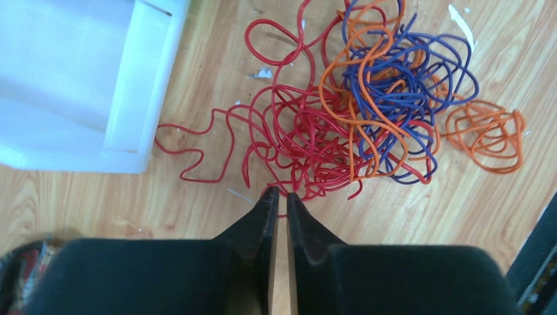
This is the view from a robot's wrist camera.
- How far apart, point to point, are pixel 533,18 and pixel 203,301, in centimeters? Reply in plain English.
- The real-world distance between pixel 533,18 and pixel 203,301 is approximately 25.4cm.
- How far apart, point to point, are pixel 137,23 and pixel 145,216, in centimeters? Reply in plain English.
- The real-world distance between pixel 137,23 and pixel 145,216 is approximately 14.7cm.
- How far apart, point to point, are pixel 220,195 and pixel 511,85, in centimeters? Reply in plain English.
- The real-world distance between pixel 220,195 and pixel 511,85 is approximately 22.2cm.
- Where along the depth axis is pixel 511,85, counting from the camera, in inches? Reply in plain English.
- Pixel 511,85 has a depth from the camera of 7.5in.
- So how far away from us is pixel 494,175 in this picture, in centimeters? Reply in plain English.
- From where the picture was taken, pixel 494,175 is about 20.3cm away.
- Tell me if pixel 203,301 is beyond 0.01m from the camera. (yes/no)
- yes
